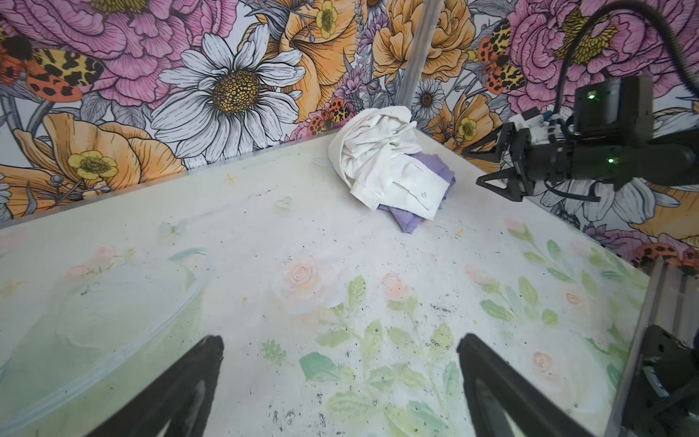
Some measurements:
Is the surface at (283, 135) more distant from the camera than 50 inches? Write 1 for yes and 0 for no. 0
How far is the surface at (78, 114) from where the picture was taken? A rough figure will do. 16 inches
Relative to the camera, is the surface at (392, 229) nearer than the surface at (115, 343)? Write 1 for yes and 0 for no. 0
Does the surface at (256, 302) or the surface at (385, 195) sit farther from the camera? the surface at (385, 195)
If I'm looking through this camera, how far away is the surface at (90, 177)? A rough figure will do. 18 inches
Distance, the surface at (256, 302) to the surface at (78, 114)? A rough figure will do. 16 inches
